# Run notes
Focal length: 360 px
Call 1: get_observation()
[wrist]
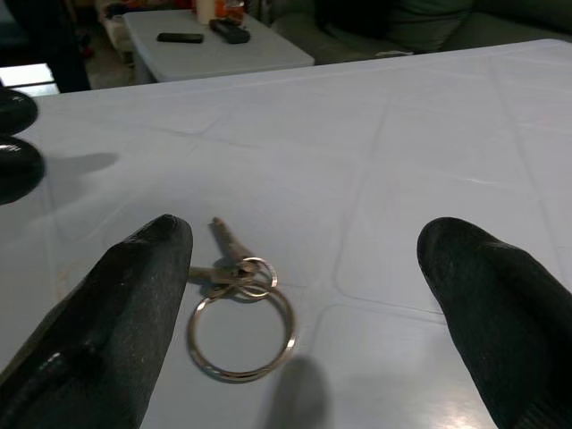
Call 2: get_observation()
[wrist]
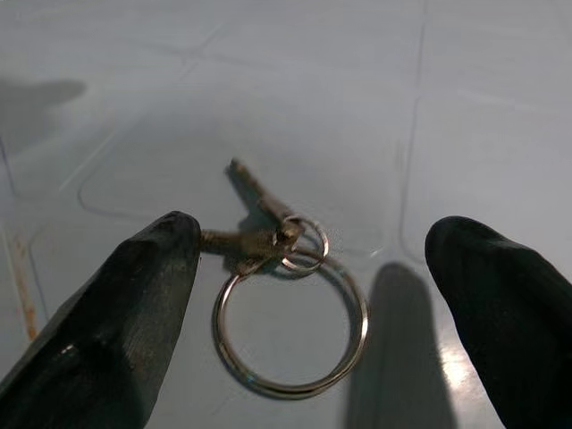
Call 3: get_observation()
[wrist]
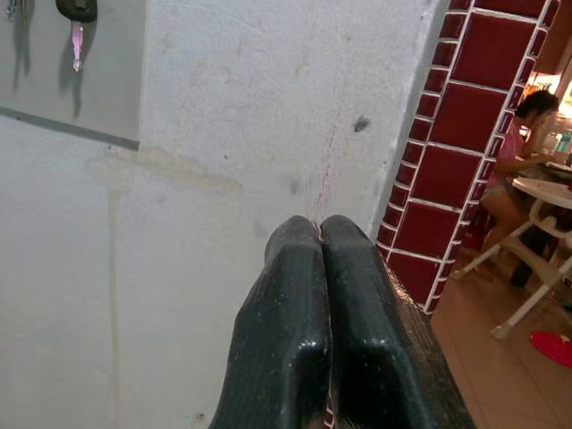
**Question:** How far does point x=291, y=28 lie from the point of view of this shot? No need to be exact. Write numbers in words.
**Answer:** three hundred thirty-seven millimetres

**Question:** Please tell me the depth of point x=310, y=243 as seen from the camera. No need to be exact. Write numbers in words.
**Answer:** seventy-seven millimetres

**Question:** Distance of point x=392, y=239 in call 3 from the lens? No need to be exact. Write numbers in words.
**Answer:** three hundred fifty-two millimetres

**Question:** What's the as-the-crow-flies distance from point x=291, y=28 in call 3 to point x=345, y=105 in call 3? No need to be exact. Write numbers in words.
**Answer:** eighty-seven millimetres

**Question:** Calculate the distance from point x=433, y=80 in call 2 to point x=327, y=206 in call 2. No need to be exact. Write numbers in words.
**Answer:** one hundred twenty-two millimetres

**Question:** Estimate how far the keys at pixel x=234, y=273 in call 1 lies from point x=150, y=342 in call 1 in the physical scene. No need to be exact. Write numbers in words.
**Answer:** ninety millimetres

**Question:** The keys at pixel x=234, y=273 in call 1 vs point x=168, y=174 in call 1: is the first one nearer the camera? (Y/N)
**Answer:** Y

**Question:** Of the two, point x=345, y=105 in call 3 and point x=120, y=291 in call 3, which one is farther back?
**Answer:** point x=120, y=291 in call 3

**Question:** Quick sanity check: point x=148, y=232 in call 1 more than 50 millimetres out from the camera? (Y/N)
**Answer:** Y

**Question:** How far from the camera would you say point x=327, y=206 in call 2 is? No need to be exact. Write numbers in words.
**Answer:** one hundred twenty-eight millimetres

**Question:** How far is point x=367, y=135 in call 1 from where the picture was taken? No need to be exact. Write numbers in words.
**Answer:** two hundred seventy-eight millimetres

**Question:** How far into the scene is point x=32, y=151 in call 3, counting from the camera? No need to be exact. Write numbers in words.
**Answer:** four hundred thirty-two millimetres

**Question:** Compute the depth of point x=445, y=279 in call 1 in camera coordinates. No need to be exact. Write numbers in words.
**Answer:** ninety-one millimetres

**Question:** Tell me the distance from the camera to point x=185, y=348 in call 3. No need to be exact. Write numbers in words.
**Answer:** four hundred ninety millimetres

